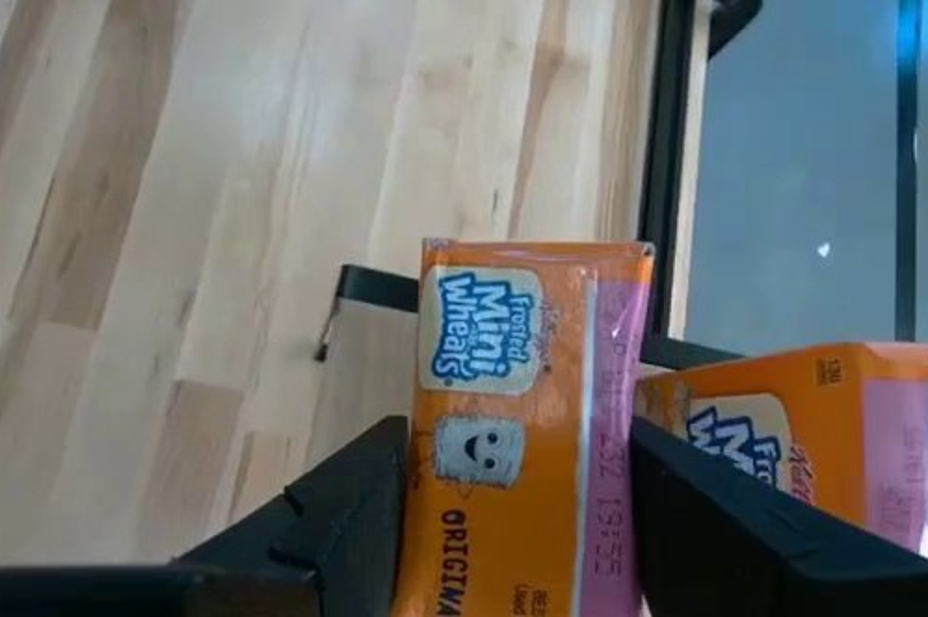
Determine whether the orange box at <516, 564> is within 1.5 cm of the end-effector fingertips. No.
